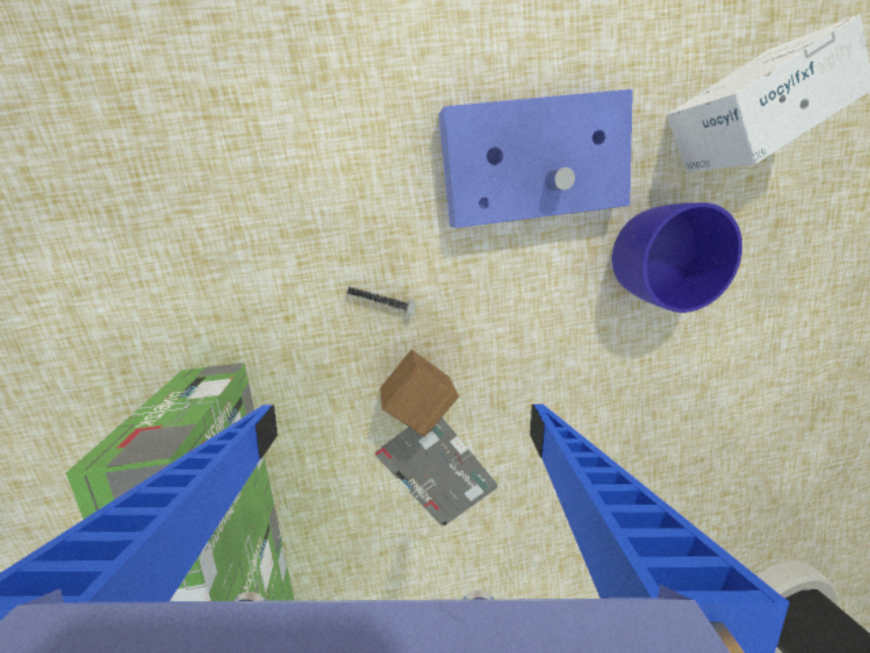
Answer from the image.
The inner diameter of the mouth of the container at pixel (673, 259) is 2.4 inches.
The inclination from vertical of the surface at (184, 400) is 0 deg.
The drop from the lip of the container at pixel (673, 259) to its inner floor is 1.3 inches.
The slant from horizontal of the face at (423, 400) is 0 deg.
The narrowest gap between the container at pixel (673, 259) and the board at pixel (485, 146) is 0.5 inches.
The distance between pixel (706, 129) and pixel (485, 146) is 5.1 inches.
